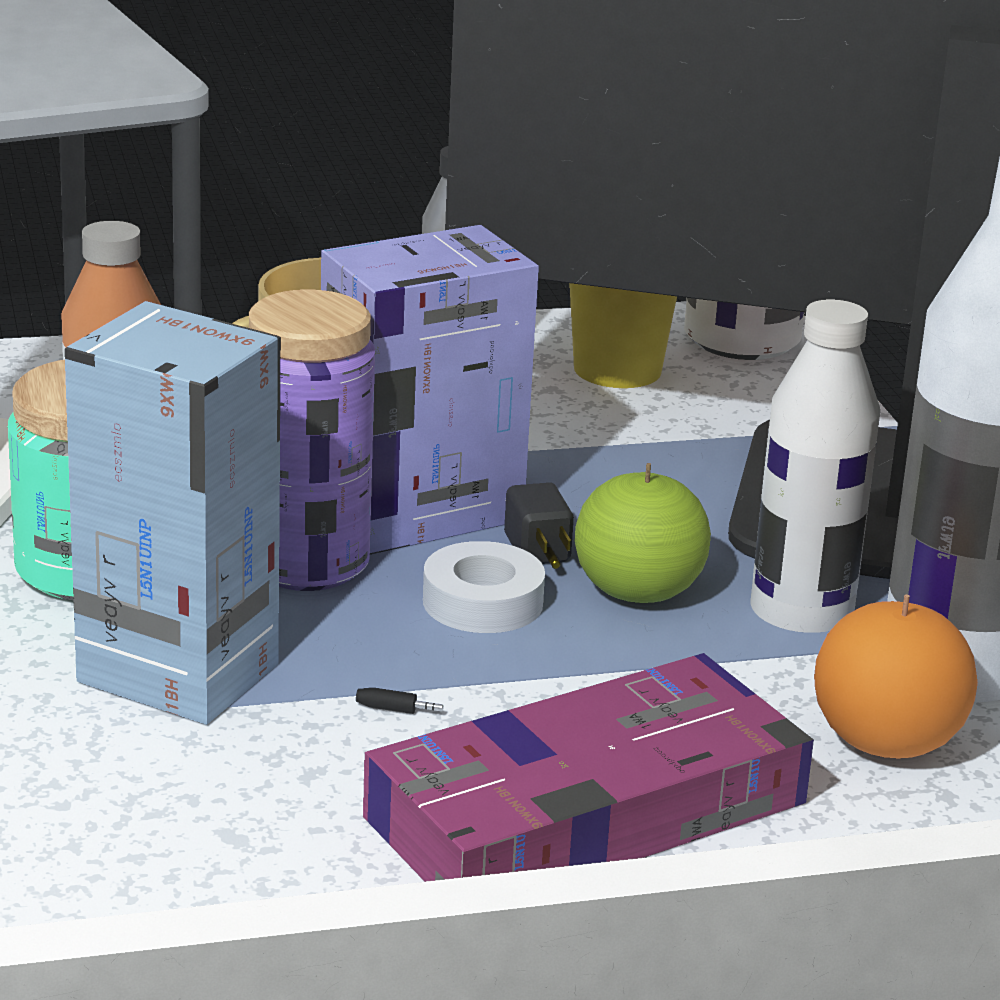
Input: Say the depth of the box @ (588, 775). (in feet) Return JSON.
Output: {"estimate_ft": 3.6}
Input: is the camera less than 2 feet away from the spot at pixel (729, 975)
Return JSON.
Output: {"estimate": false}
Input: What's the distance to the spot at pixel (399, 431) from the camera position? (in feet) Return JSON.
Output: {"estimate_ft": 4.3}
Input: Between the spot at pixel (339, 3) and the spot at pixel (68, 227), which is nearer the lens? Return JSON.
Output: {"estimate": "spot at pixel (68, 227)"}
Input: depth from camera for the plug @ (393, 700)
(in feet) Return JSON.
Output: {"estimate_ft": 3.9}
Input: Verify: the charger @ (539, 522) has smaller depth from the camera than the spot at pixel (670, 868). Return JSON.
Output: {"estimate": false}
